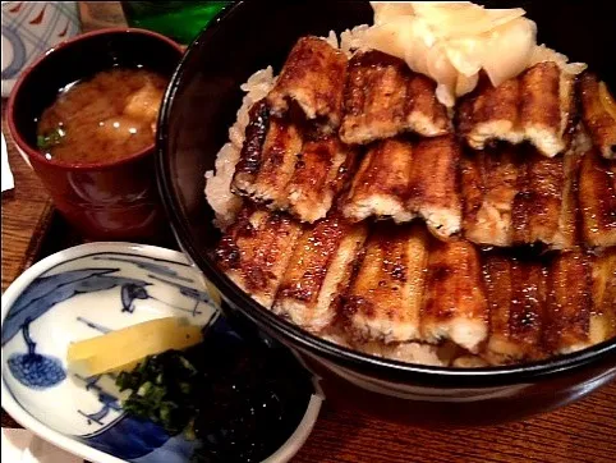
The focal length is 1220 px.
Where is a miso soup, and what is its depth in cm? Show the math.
Pixel: (102, 117)
Endpoints: (38, 146), (165, 86)
Apparent size = √((165 − 38)² + (146 − 86)²) = 140 px
Real size ≈ 5.7 cm
Depth = focal length × real size ÷ apparent size = 1220 × 5.7 ÷ 140 = 49.7 cm
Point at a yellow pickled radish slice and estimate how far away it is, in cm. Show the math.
Pixel: (130, 345)
Endpoints: (68, 362), (200, 328)
Apparent size = √((200 − 68)² + (362 − 328)²) = 136 px
Real size ≈ 5.2 cm
Depth = focal length × real size ÷ apparent size = 1220 × 5.2 ÷ 136 = 46.6 cm
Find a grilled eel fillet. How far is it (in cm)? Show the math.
Pixel: (290, 166)
Endpoints: (244, 143), (339, 191)
Apparent size = √((339 − 244)² + (191 − 143)²) = 106 px
Real size ≈ 3.7 cm
Depth = focal length × real size ÷ apparent size = 1220 × 3.7 ÷ 106 = 42.6 cm
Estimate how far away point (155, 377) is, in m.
0.464
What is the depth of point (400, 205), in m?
0.404
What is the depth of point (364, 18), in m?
0.470
